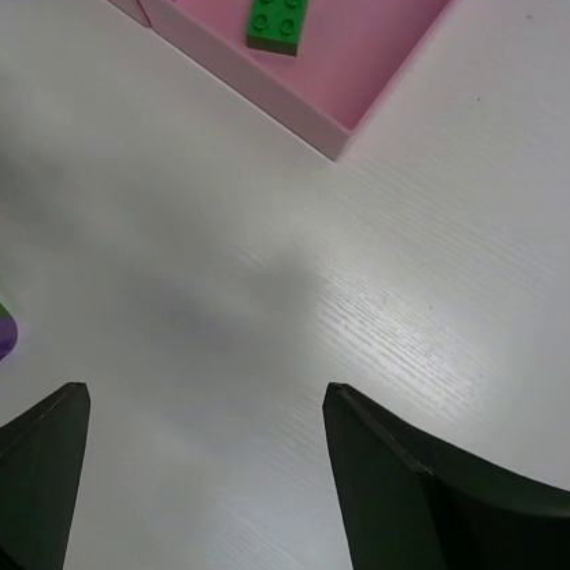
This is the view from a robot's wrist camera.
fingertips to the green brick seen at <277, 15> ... 26.3 cm
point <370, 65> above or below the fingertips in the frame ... Above
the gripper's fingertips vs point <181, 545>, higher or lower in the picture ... Higher
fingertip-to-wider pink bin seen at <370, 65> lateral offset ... Right: 10.0 cm
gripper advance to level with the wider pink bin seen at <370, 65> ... 24.9 cm
